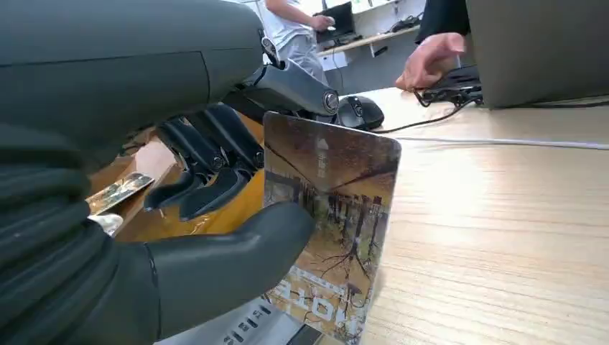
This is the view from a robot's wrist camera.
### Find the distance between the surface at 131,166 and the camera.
32.7 centimeters

